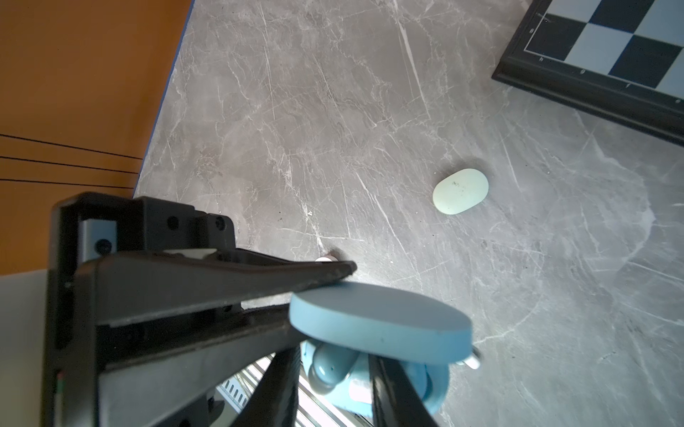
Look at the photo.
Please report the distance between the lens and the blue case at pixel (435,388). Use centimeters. Maybe 9.0 cm.
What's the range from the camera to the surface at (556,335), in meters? It's roughly 0.259 m from the lens.
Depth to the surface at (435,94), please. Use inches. It's roughly 12.0 in from the lens.
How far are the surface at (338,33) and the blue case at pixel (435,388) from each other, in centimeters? About 40.3 cm apart.
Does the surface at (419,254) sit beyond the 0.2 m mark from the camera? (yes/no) Yes.
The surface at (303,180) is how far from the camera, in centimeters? Roughly 37.3 cm from the viewpoint.
